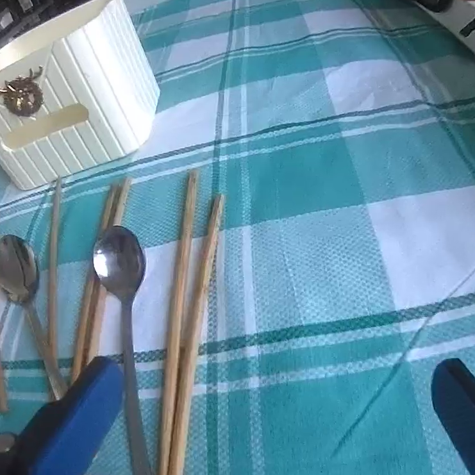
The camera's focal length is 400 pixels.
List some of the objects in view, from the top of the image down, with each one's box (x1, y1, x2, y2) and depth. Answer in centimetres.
1. wooden chopstick: [85, 177, 131, 365]; 23.1 cm
2. wooden chopstick: [71, 183, 118, 382]; 22.1 cm

